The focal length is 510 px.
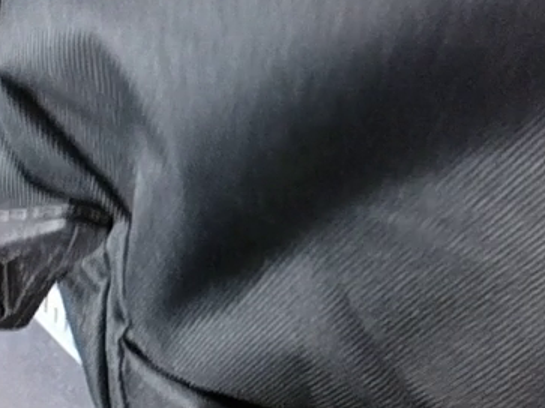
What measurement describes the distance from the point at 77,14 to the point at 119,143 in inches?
0.89

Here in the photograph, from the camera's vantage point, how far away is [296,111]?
6.6 centimetres

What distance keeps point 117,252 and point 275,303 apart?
1.62 inches

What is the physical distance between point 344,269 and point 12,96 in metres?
0.06

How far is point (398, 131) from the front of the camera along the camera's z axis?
62 millimetres

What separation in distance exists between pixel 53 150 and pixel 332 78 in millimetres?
53

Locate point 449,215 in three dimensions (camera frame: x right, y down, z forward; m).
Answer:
(0.022, 0.001, 0.060)

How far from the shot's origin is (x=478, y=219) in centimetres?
5.8

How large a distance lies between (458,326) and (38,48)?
0.253 feet

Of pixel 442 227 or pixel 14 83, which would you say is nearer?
pixel 442 227

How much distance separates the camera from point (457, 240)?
0.06 metres

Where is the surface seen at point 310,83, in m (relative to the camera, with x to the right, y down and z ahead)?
(0.005, -0.015, 0.063)

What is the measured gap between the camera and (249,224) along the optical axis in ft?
0.26

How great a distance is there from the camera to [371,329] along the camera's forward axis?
0.234ft

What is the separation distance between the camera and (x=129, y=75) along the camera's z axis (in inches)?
2.90

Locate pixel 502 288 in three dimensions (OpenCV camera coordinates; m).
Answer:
(0.028, 0.011, 0.059)

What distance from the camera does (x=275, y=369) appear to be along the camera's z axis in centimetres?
8.4

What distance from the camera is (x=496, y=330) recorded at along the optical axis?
0.06 metres

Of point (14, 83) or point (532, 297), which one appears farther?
point (14, 83)
